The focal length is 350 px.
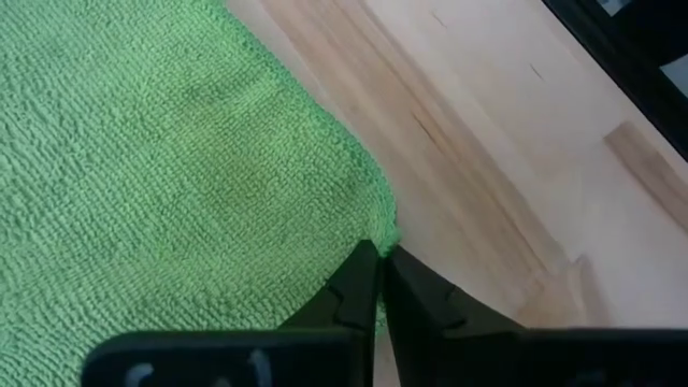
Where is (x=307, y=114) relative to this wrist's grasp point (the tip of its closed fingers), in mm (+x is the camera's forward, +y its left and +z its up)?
(0, 22, 45)

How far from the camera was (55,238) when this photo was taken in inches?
3.79

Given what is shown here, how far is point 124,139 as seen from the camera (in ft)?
0.340

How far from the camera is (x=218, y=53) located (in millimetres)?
111

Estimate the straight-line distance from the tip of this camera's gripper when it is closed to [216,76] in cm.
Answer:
7.7

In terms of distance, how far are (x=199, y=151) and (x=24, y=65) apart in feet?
0.190

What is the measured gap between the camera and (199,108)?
0.108 meters

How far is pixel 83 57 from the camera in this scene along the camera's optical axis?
0.107 meters

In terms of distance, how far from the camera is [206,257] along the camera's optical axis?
0.102 metres

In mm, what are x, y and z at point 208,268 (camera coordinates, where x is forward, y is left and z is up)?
(101, 41, -21)

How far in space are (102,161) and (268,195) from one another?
0.162ft

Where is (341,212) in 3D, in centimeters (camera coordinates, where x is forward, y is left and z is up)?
(10.7, 0.2, -0.5)

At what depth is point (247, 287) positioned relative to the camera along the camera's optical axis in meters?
0.101

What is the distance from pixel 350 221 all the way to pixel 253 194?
31 mm

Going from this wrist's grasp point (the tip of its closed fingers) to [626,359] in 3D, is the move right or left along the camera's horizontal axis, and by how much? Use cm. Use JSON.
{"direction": "right", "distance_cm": 1.9}

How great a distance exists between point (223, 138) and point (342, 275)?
2.30 inches

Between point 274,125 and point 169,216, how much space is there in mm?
42

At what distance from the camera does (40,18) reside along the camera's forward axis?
0.108 metres

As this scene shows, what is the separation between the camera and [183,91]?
0.355ft

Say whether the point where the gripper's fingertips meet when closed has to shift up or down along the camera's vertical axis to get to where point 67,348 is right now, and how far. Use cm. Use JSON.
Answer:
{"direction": "down", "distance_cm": 2.1}

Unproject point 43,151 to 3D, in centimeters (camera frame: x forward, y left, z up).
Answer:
(9.9, 8.7, 1.3)

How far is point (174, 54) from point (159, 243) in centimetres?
6.0
